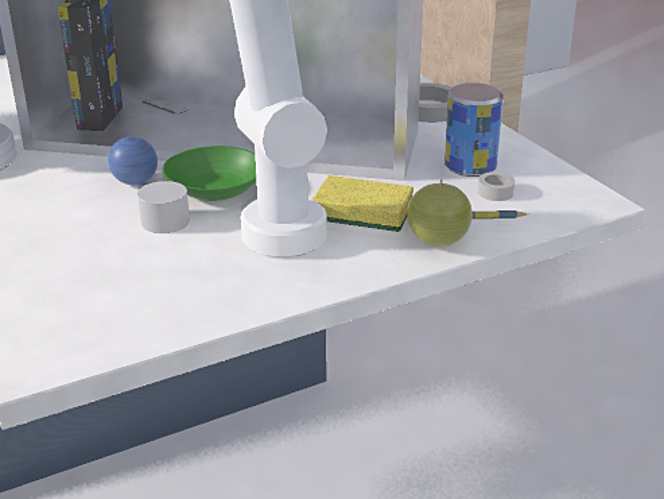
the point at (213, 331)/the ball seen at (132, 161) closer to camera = The point at (213, 331)
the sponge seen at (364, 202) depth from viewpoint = 1.19 m
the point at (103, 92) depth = 1.39 m
